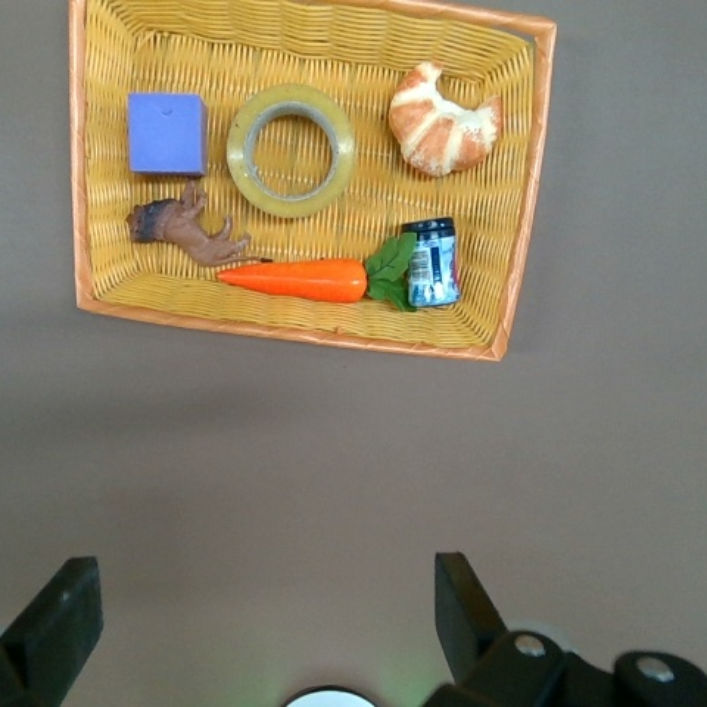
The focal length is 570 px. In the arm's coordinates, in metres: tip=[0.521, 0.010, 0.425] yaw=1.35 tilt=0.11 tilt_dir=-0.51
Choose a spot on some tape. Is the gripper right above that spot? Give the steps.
Tape: pixel (289, 99)
Going straight down, the gripper lands at: (303, 331)
Gap right in the picture: about -0.010 m
Gap up in the picture: about 0.200 m
Picture right, in the arm's axes = (cos(yaw), sin(yaw)) = (cos(1.35), sin(1.35)) = (0.219, 0.976)
Picture up, in the arm's axes = (-sin(yaw), cos(yaw)) = (-0.976, 0.219)
Move = gap right * picture right + gap up * picture up = -0.010 * (0.219, 0.976) + 0.200 * (-0.976, 0.219) = (-0.197, 0.034) m
New position = tip + move = (0.521, 0.010) + (-0.197, 0.034) = (0.324, 0.044) m
Length of the move = sqrt((-0.197)^2 + 0.034^2) = 0.200 m
Lined up (within 0.02 m)? 0.200 >= 0.02, so no
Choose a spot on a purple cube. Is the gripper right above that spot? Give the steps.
Purple cube: pixel (167, 121)
Going straight down, the gripper lands at: (303, 331)
Gap right in the picture: about -0.111 m
Gap up in the picture: about 0.181 m
Picture right, in the arm's axes = (cos(yaw), sin(yaw)) = (cos(1.35), sin(1.35)) = (0.219, 0.976)
Picture up, in the arm's axes = (-sin(yaw), cos(yaw)) = (-0.976, 0.219)
Move = gap right * picture right + gap up * picture up = -0.111 * (0.219, 0.976) + 0.181 * (-0.976, 0.219) = (-0.201, -0.069) m
New position = tip + move = (0.521, 0.010) + (-0.201, -0.069) = (0.320, -0.059) m
Length of the move = sqrt((-0.201)^2 + (-0.069)^2) = 0.213 m
Lined up (within 0.02 m)? 0.213 >= 0.02, so no
